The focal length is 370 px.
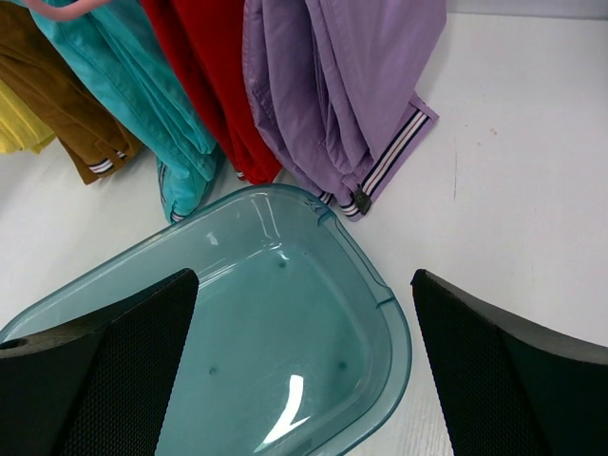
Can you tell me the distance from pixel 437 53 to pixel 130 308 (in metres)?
0.58

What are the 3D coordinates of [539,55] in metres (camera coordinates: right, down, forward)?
(0.326, -0.248, 0.519)

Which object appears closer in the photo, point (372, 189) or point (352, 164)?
point (352, 164)

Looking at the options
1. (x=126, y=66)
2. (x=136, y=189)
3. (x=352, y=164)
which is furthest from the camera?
(x=136, y=189)

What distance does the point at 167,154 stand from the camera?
367 mm

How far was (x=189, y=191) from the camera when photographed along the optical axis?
1.364 feet

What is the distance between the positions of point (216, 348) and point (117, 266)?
0.13m

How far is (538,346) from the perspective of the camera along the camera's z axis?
0.07 meters

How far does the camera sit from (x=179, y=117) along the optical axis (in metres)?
0.35

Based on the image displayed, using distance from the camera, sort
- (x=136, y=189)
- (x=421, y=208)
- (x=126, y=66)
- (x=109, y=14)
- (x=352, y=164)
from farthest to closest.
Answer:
1. (x=136, y=189)
2. (x=421, y=208)
3. (x=352, y=164)
4. (x=126, y=66)
5. (x=109, y=14)

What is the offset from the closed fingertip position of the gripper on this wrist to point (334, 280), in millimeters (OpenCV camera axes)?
(30, 36, 251)

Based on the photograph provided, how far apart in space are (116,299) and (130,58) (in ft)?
0.80

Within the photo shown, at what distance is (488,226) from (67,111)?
1.557 feet

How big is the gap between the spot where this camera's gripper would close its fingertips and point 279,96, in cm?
19.8

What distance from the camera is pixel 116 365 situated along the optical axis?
8.7 centimetres

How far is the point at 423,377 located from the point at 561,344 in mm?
311

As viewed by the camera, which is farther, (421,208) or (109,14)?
(421,208)

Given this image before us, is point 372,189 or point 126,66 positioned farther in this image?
point 372,189

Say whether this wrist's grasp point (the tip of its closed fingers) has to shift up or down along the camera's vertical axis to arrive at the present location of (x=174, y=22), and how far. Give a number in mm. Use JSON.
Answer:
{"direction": "up", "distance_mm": 164}

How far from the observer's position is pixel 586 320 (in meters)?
0.36

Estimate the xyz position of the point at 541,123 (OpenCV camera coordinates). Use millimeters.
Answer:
(297, -137, 467)

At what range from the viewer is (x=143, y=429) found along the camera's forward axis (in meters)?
0.10

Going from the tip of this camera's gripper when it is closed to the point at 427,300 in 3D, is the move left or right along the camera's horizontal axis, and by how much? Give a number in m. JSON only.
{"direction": "right", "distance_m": 0.044}

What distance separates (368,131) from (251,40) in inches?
5.24

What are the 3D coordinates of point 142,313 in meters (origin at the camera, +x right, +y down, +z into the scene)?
(-0.045, 0.022, 0.101)

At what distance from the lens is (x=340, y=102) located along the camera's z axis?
30.2 centimetres

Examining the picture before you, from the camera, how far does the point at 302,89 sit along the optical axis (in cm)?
32.0
